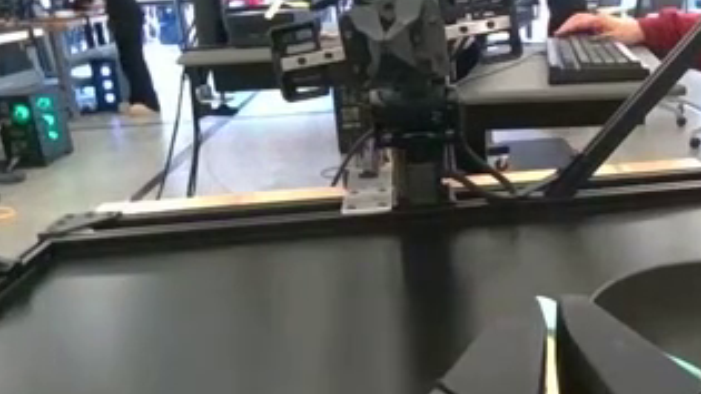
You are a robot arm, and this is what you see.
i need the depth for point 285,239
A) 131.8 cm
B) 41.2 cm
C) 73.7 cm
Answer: C
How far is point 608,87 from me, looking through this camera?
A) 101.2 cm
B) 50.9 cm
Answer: A
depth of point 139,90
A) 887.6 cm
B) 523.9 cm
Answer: B
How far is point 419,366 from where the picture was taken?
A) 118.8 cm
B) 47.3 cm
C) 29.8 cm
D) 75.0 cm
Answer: B
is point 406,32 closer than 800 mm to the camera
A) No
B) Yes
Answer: B
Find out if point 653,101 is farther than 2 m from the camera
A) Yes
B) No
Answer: B
